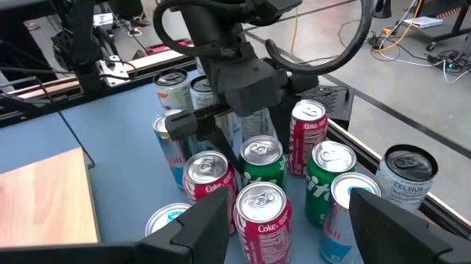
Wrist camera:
Panning a tight window horizontally from the silver can at <407, 171> toward the red cola can at <309, 118>: is that a pan to the right or left?
[A] left
[B] right
[A] left
In a left-right mirrored copy of the photo, which side of the silver can at <407, 171> is the red cola can at <309, 118> on, left or right?
[A] right
[B] left
[A] right
If you slide a sheet of paper down over the printed photo from its top edge, which of the silver can at <407, 171> or the blue-topped can at <339, 252> gets hidden first?
[A] the silver can
[B] the blue-topped can
[A] the silver can
Would the blue-topped can at <339, 252> be cut away before the middle if you cropped the photo bit by bit from its left side?
[A] no
[B] yes
[A] no
